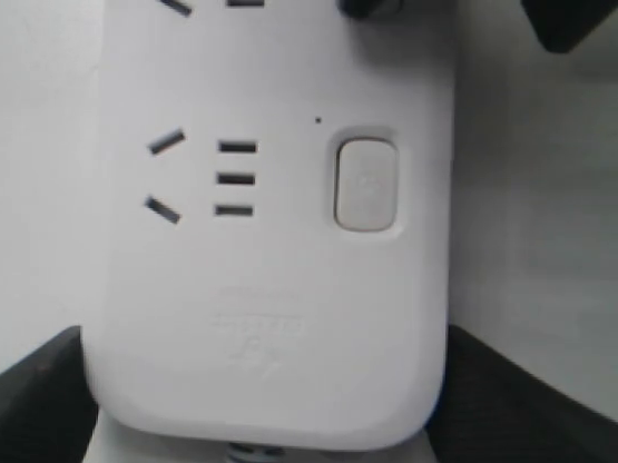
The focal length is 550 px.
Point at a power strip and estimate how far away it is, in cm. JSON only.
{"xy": [277, 130], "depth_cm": 10.6}
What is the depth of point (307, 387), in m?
0.100
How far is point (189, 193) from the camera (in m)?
0.107
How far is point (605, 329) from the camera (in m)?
0.124
